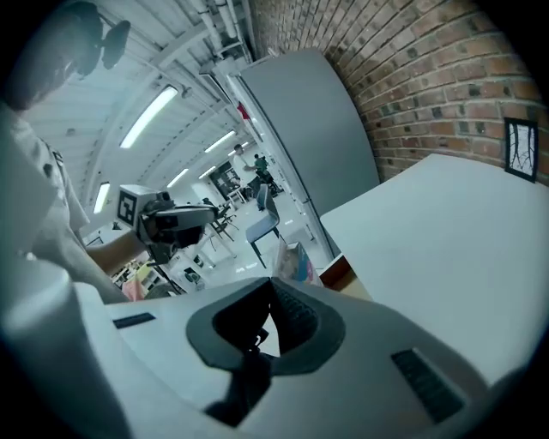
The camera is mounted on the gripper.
### From the spot at x=184, y=198, how far is the spot at x=242, y=140 (centimeters)?
About 287 centimetres

### distance from camera to the spot at x=184, y=198 (centimeters)?
About 417 centimetres

### Work out how far the spot at x=202, y=119 is from the camera's viewpoint. I need it in centimeters.
About 240 centimetres

### How much is the distance from the spot at x=269, y=210 to the spot at x=202, y=195 (centimeters)?
About 361 centimetres

